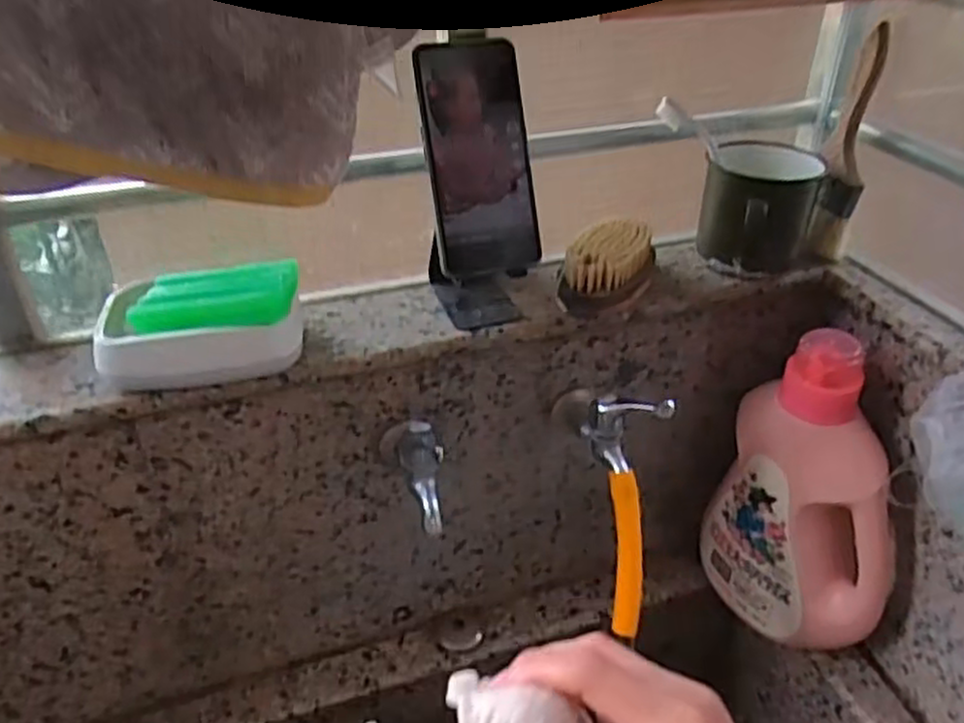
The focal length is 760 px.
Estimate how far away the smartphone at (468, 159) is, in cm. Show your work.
Edge pixels: (466, 41), (486, 274)
True size across the line of sight ≈ 17.0 cm
Size in pixels = √((486 − 466)² + (274 − 41)²) = 234 px
Depth = focal length × true size ÷ size in pixels = 760 × 17.0 ÷ 234 = 55.2 cm
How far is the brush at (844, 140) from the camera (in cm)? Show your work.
Edge pixels: (875, 26), (833, 262)
True size across the line of sight ≈ 20.2 cm
Size in pixels = √((875 − 833)² + (262 − 26)²) = 240 px
Depth = focal length × true size ÷ size in pixels = 760 × 20.2 ÷ 240 = 64.0 cm
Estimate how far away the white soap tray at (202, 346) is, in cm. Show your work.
Edge pixels: (92, 335), (303, 335)
True size across the line of sight ≈ 14.7 cm
Size in pixels = 303 − 92 = 211 px
Depth = focal length × true size ÷ size in pixels = 760 × 14.7 ÷ 211 = 52.9 cm
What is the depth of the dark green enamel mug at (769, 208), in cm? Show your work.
Edge pixels: (761, 140), (761, 276)
True size across the line of sight ≈ 11.4 cm
Size in pixels = 276 − 140 = 136 px
Depth = focal length × true size ÷ size in pixels = 760 × 11.4 ÷ 136 = 63.7 cm
